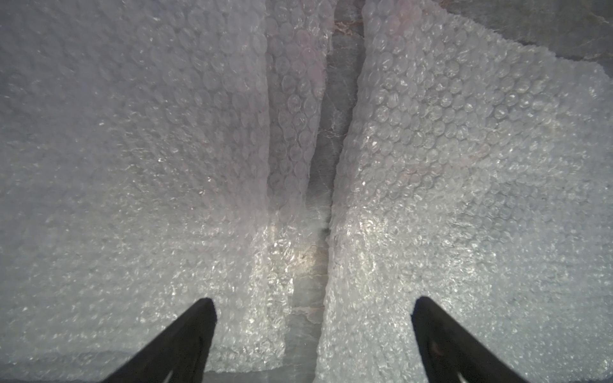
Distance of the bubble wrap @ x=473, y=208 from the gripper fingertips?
Around 166 mm, I'd say.

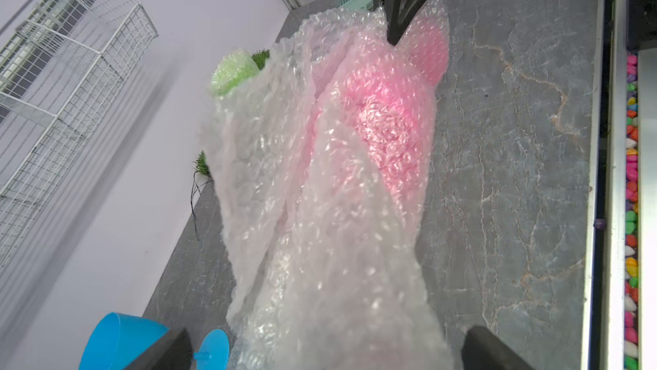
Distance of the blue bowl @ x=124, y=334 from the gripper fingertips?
Around 347 mm, I'd say.

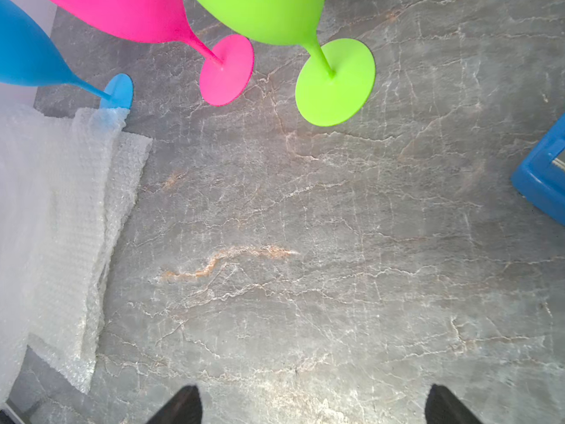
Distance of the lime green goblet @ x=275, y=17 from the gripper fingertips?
Around 177 mm, I'd say.

